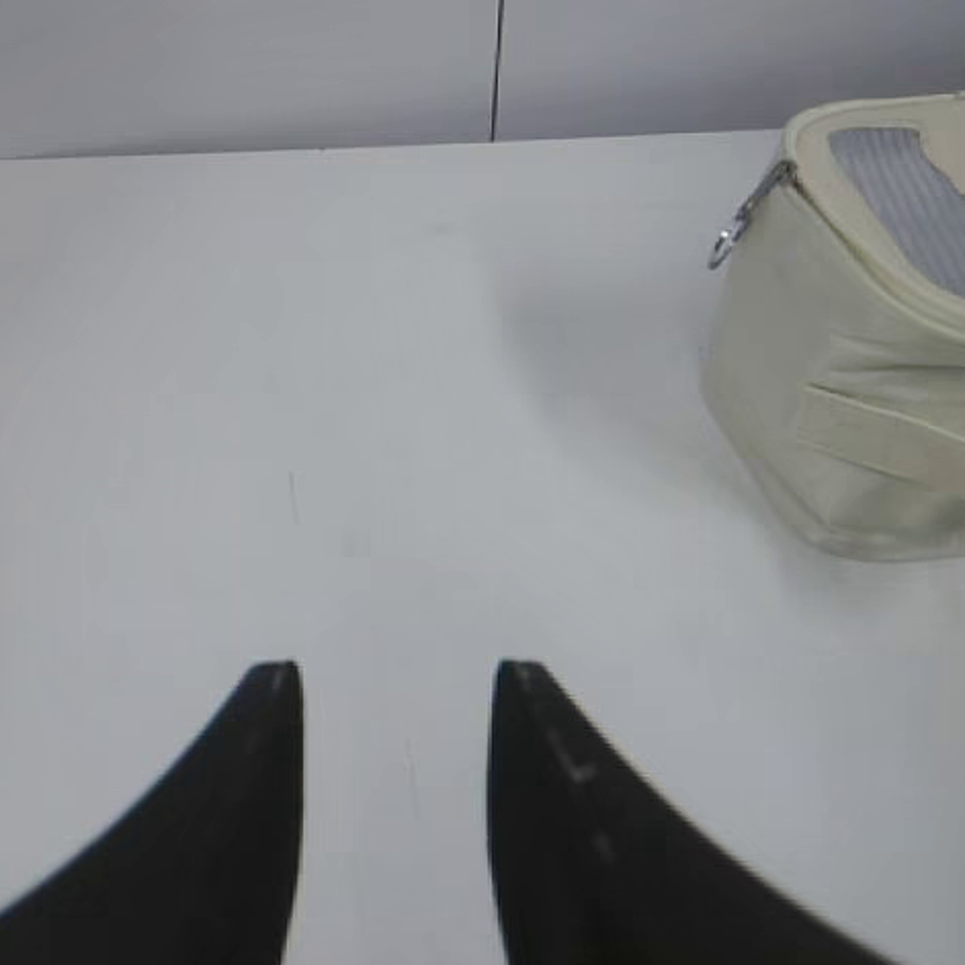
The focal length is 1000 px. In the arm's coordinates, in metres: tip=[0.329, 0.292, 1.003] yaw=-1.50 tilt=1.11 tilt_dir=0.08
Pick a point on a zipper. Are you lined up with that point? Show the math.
Zipper: pixel (783, 173)
Spot straight below the gripper: below the picture
Gap right in the picture ≈ 0.156 m
Gap up in the picture ≈ 0.301 m
Picture right, in the arm's axes = (cos(yaw), sin(yaw)) = (cos(-1.50), sin(-1.50)) = (0.071, -0.997)
Picture up, in the arm's axes = (-sin(yaw), cos(yaw)) = (0.997, 0.071)
Move = gap right * picture right + gap up * picture up = 0.156 * (0.071, -0.997) + 0.301 * (0.997, 0.071) = (0.311, -0.134) m
Target = tip + move = (0.329, 0.292) + (0.311, -0.134) = (0.640, 0.158) m
Distance to move = sqrt(0.311^2 + (-0.134)^2) = 0.339 m
Lined up (within 0.02 m)? 0.339 >= 0.02, so no
